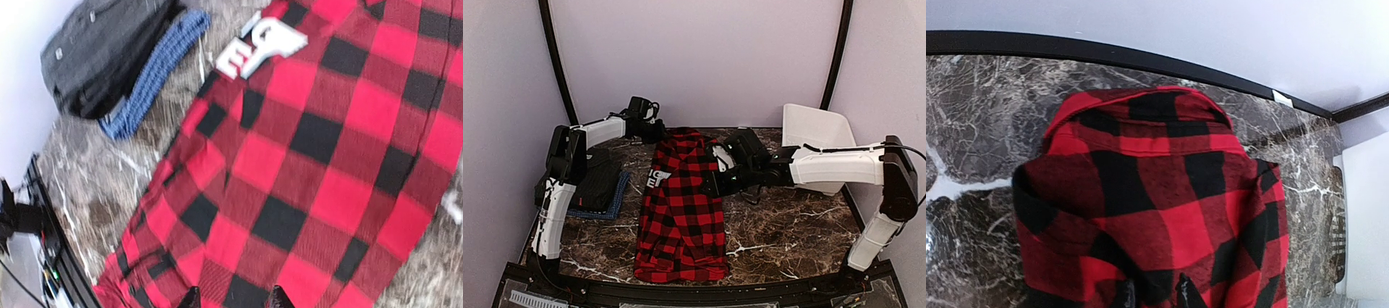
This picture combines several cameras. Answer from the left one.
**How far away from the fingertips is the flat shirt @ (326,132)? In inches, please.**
The distance separating the flat shirt @ (326,132) from the fingertips is 6.0 inches.

